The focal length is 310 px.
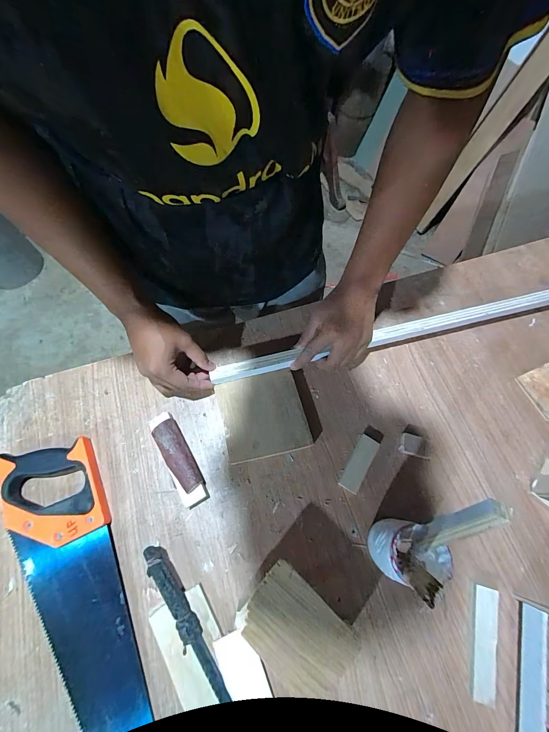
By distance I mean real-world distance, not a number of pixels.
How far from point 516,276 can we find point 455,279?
0.106 meters

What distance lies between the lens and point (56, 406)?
1.506 feet

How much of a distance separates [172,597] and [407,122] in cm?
59.1

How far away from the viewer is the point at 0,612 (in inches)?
14.29

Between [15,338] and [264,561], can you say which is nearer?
[264,561]

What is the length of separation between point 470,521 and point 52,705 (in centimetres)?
47.8

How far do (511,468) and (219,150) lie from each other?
531 millimetres

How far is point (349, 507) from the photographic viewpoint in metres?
0.416

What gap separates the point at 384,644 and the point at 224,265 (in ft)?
1.638

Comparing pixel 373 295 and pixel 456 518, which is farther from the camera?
pixel 373 295

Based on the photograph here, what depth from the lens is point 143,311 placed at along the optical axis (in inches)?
15.16

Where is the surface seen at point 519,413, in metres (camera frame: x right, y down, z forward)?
(0.373, 0.073, 0.468)

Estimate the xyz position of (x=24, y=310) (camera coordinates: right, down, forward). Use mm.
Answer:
(-1126, -252, 1384)

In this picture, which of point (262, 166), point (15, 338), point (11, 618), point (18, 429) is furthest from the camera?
point (15, 338)

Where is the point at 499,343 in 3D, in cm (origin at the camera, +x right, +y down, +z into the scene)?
(37.5, -3.8, 51.2)

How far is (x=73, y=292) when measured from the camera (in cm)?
141.6

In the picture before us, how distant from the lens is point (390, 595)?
0.379 metres

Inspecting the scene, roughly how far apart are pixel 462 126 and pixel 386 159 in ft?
0.254

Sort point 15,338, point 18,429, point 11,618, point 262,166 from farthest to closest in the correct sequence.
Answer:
point 15,338
point 18,429
point 11,618
point 262,166

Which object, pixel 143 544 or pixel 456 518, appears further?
pixel 143 544

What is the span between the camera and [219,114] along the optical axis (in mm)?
229

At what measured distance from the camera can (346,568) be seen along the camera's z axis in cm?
38.8

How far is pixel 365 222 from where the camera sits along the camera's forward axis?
15.72 inches
